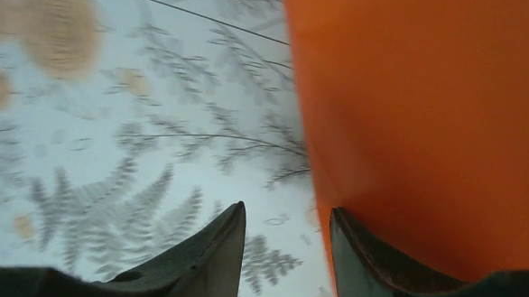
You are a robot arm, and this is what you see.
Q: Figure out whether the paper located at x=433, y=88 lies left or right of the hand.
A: right
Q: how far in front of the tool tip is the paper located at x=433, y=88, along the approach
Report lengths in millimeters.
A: approximately 29 millimeters
